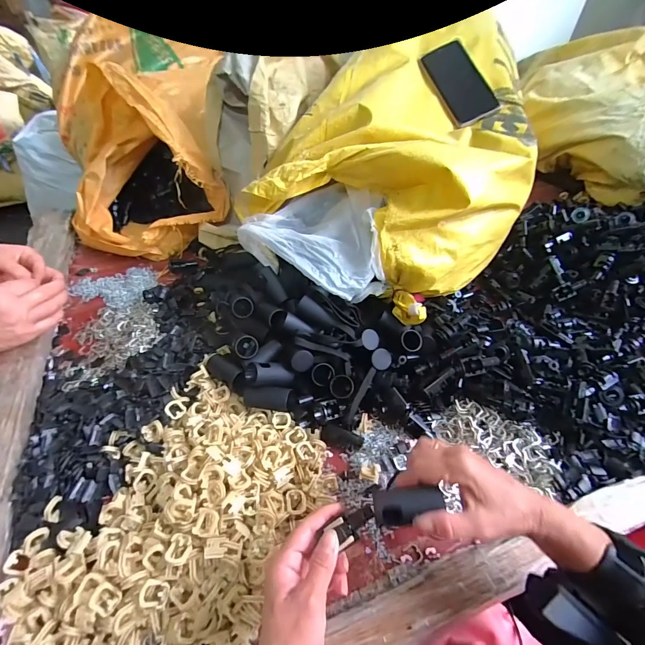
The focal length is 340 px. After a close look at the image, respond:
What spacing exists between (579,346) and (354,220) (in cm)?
39.7

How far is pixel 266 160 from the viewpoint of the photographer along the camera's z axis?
0.579m

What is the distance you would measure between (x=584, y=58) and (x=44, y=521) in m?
1.374

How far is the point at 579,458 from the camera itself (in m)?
0.438

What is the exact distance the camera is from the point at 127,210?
77.0 cm

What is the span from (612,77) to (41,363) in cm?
132.8

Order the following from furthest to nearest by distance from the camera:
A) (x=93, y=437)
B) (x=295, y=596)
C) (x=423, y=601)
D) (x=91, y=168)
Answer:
(x=91, y=168) → (x=93, y=437) → (x=423, y=601) → (x=295, y=596)

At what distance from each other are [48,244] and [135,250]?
18.1 cm

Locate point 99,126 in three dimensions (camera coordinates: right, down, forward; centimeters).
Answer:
(-46.5, -41.0, 71.6)

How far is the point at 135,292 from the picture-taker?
0.629 meters

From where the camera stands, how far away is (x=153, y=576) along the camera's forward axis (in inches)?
13.30

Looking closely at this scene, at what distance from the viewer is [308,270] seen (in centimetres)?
49.3

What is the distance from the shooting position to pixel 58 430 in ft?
1.442

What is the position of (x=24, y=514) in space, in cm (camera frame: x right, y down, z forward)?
(-33.6, 21.6, 38.7)

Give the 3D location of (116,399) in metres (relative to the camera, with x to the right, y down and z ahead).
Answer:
(-0.276, 0.103, 0.459)

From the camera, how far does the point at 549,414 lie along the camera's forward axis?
462mm

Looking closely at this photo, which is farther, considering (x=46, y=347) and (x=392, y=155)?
(x=46, y=347)

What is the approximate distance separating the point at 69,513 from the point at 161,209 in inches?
23.18

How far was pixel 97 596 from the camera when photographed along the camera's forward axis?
1.068ft

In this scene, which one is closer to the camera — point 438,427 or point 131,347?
point 438,427

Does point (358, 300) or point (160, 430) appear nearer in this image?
point (160, 430)

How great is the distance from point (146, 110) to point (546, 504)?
79.9 centimetres

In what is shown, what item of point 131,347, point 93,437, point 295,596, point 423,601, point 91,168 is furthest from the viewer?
point 91,168
